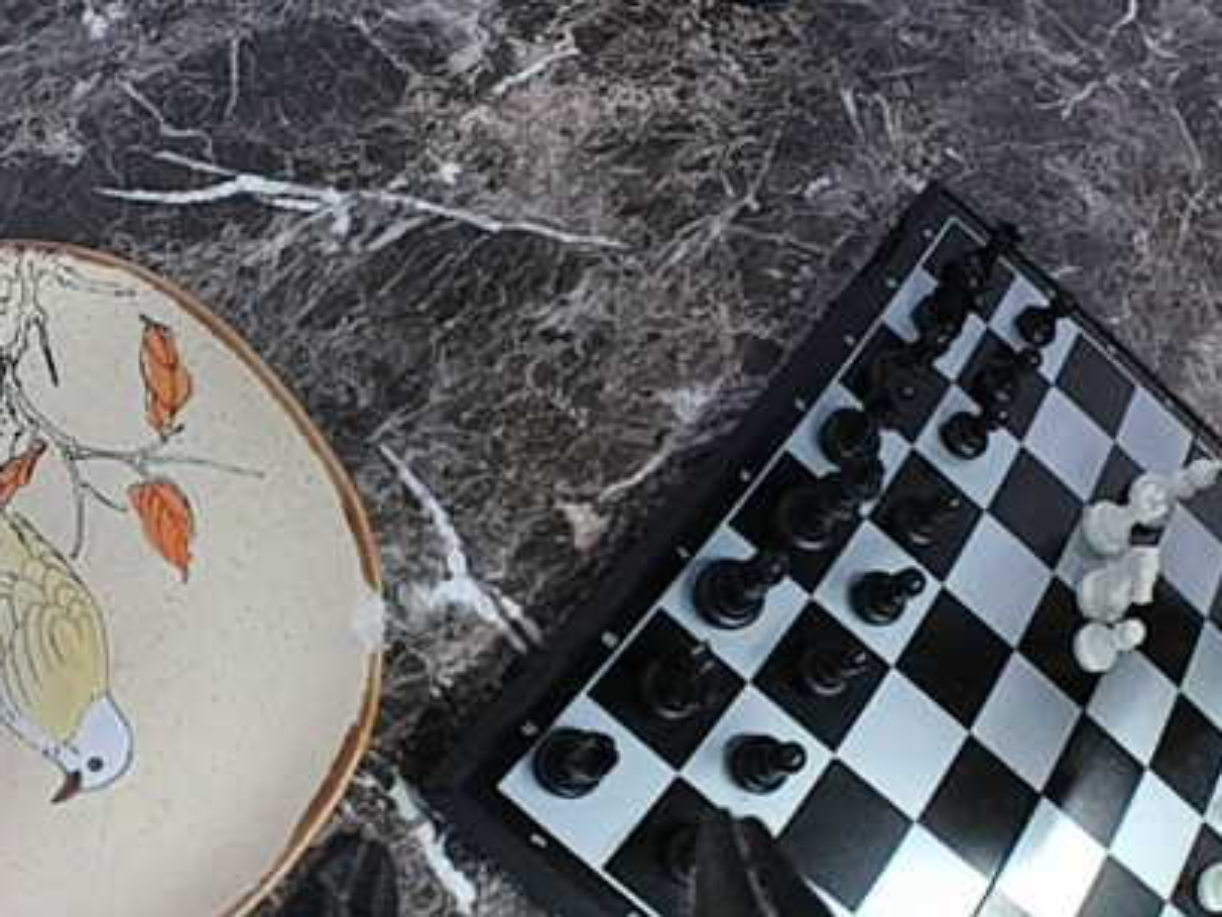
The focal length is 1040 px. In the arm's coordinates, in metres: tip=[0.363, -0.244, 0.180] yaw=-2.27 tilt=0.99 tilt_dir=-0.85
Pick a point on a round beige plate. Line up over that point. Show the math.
Round beige plate: pixel (10, 609)
Spot straight below the gripper: (400, 884)
Offset right in the image ~ -0.104 m
Offset up in the image ~ 0.060 m
Image right, in the arm's axes = (cos(yaw), sin(yaw)) = (cos(-2.27), sin(-2.27)) = (-0.644, -0.765)
Image up, in the arm's axes = (-sin(yaw), cos(yaw)) = (0.765, -0.644)
Move = offset right * image right + offset up * image up = -0.104 * (-0.644, -0.765) + 0.060 * (0.765, -0.644) = (0.113, 0.041) m
New position = tip + move = (0.363, -0.244) + (0.113, 0.041) = (0.476, -0.203) m
Distance to move = sqrt(0.113**2 + 0.041**2) = 0.120 m
Lined up before moving (within 0.02 m)? 0.120 >= 0.02, so no
